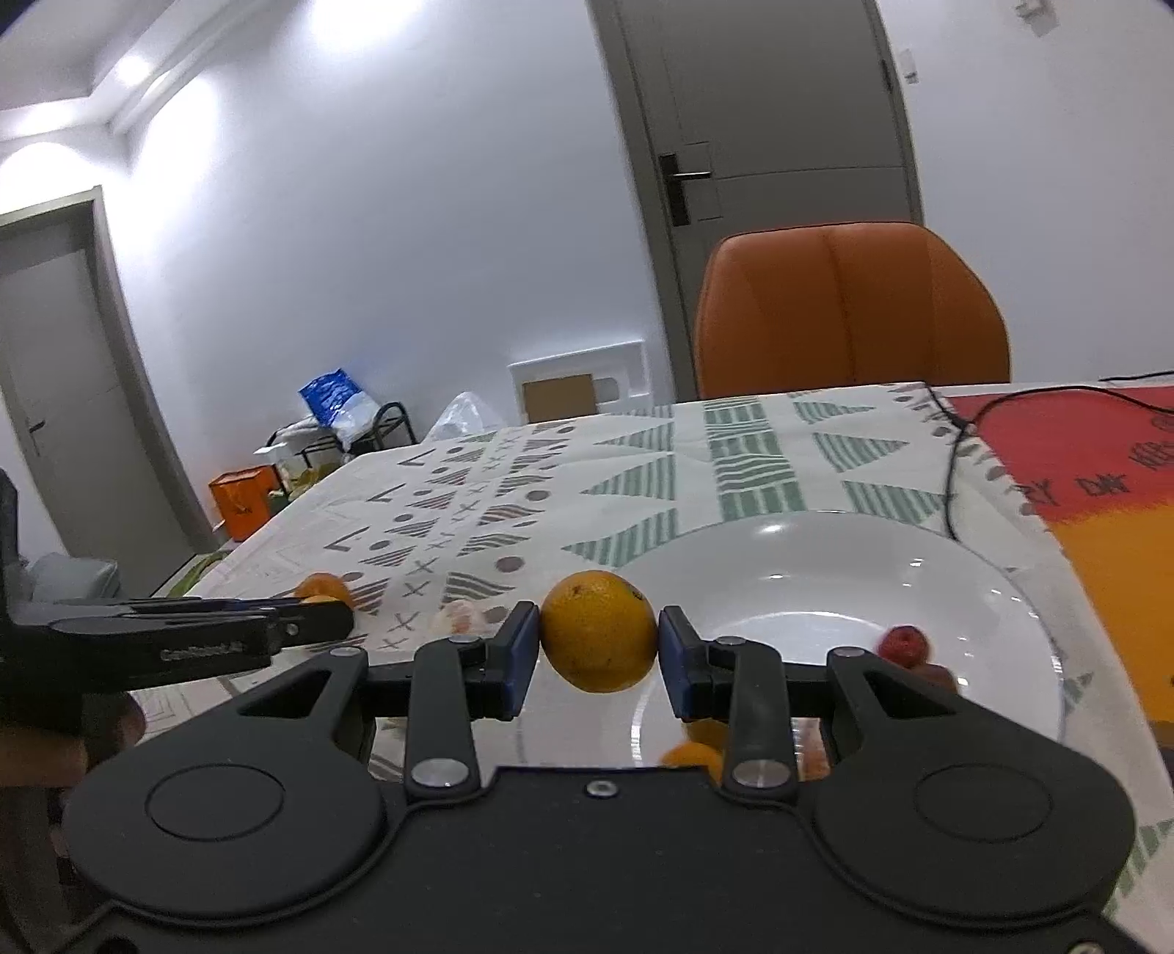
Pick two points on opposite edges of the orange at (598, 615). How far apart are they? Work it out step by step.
Actual size ≈ 3.0 cm
Edge pixels: (598, 570), (598, 692)
Size in the image = 692 - 570 = 122 px
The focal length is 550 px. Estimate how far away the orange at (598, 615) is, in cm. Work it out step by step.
Distance = focal length · actual size / size in the image = 550 · 3.0 / 122 = 13.5 cm
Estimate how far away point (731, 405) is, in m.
0.522
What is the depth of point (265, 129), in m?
1.510
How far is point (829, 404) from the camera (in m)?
0.473
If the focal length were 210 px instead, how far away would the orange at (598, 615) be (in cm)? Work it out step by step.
Distance = focal length · actual size / size in the image = 210 · 3.0 / 122 = 5.2 cm
